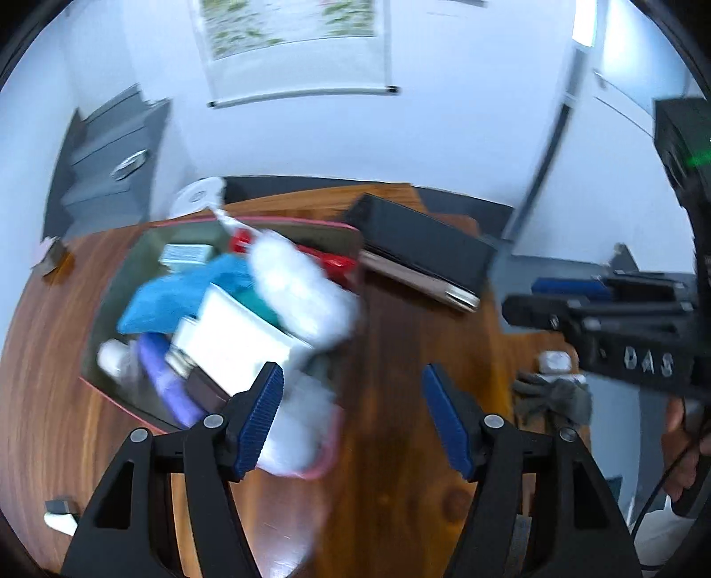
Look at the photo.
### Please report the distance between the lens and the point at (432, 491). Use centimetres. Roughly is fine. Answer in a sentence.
Measured from the camera, the point at (432, 491) is 16 cm away.

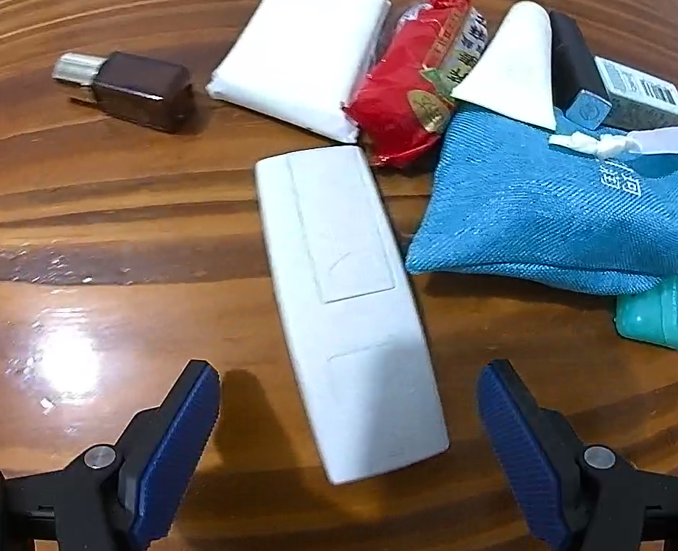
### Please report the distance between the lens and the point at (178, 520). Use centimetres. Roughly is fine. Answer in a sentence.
Measured from the camera, the point at (178, 520) is 12 cm away.

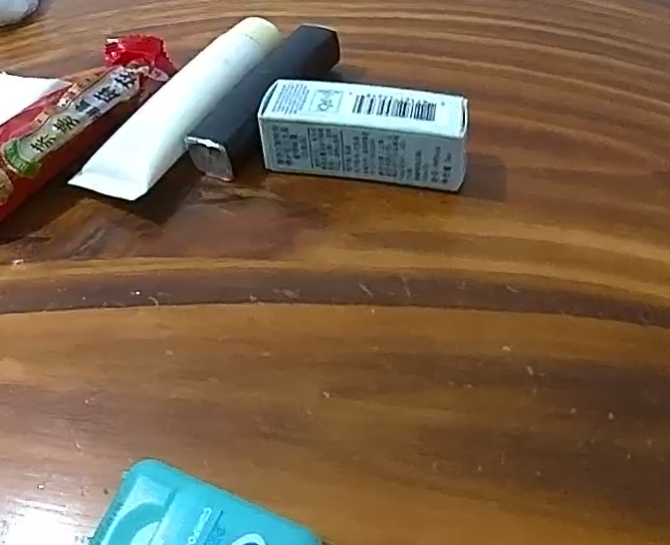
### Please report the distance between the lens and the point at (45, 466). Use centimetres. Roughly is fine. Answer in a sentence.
Measured from the camera, the point at (45, 466) is 15 cm away.

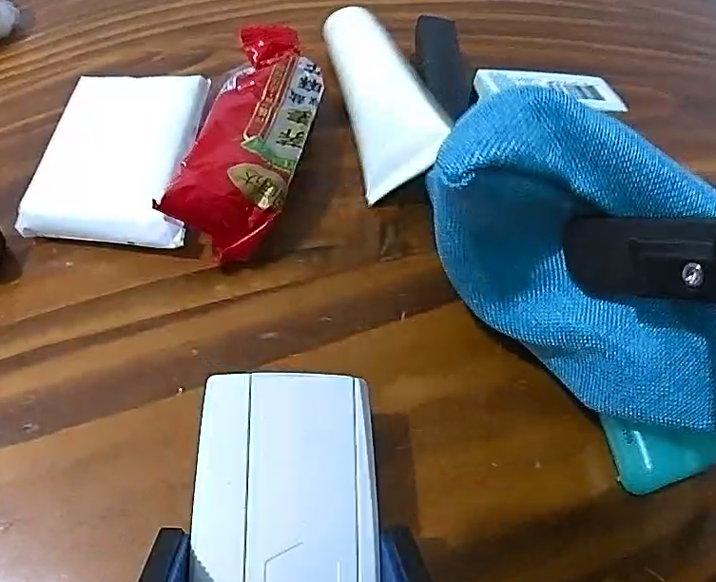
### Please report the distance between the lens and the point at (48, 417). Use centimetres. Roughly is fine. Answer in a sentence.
Measured from the camera, the point at (48, 417) is 14 cm away.

